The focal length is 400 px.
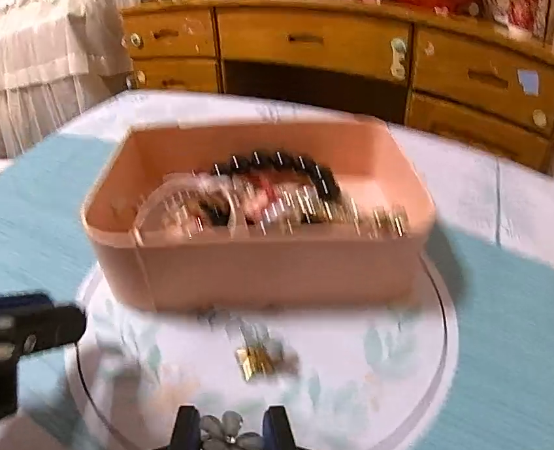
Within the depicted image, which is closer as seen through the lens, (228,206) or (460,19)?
(228,206)

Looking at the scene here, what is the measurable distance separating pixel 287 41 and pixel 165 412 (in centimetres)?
92.4

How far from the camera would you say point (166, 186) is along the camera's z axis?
22.5 cm

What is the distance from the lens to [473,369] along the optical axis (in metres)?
0.166

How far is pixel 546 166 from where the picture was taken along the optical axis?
2.438ft

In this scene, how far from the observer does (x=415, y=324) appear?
0.187m

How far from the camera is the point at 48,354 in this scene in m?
0.172

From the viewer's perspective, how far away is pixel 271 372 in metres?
0.166

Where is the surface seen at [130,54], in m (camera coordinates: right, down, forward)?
(-0.428, -0.556, 1.118)

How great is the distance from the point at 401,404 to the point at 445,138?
822 millimetres

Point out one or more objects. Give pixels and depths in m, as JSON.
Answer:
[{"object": "grey flower brooch", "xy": [229, 442], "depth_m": 0.110}, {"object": "pink tray", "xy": [262, 275], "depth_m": 0.181}]

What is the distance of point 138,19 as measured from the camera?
102.7 centimetres

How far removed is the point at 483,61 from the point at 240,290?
791mm

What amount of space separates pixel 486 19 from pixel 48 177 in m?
1.133

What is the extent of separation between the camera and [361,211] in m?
0.259

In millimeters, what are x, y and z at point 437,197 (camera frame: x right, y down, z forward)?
(117, -24, 278)

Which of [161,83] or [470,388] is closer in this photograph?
[470,388]
